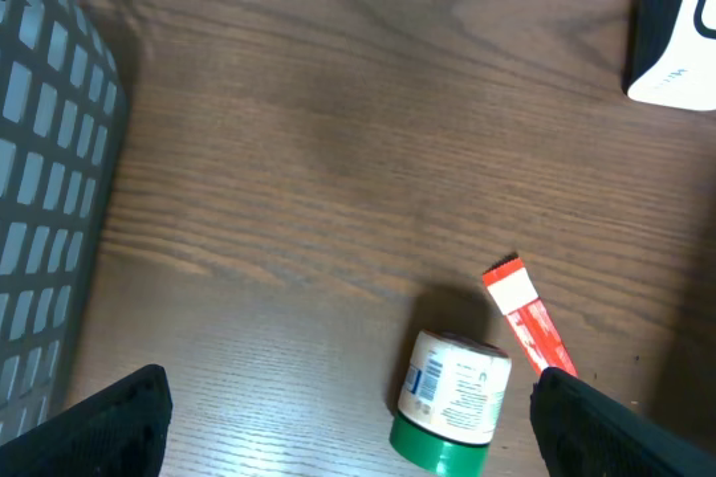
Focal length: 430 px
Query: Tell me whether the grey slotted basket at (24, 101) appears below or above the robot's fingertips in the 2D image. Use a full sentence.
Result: In the 2D image, the grey slotted basket at (24, 101) is above the robot's fingertips.
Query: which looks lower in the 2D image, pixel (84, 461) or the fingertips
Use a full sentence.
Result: In the 2D image, pixel (84, 461) appears lower than the fingertips.
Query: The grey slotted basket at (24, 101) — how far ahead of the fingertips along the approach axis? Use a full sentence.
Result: Projected onto the approach axis, the distance from the fingertips to the grey slotted basket at (24, 101) comes to 14.0 centimeters.
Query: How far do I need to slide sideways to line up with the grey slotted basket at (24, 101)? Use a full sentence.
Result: Laterally, the grey slotted basket at (24, 101) lies away from the gripper tips by 15.3 centimeters to the left.
